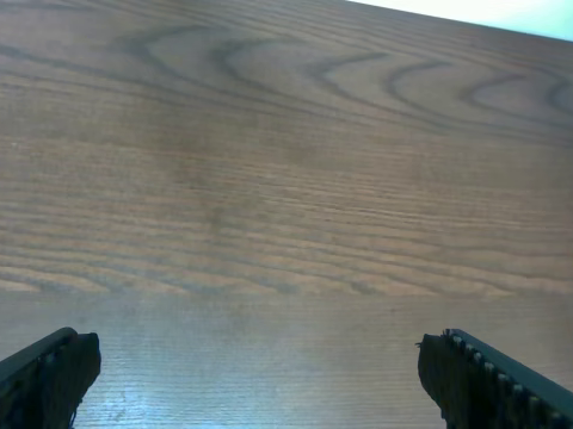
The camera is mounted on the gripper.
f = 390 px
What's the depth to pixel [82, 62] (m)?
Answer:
0.377m.
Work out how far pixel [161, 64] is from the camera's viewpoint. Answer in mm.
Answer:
399mm.
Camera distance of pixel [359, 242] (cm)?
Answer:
42.7cm.
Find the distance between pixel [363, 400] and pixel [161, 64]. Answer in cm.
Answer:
40.6cm.
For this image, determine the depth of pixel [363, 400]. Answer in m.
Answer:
0.398m.
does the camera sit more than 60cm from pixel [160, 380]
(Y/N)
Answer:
N.
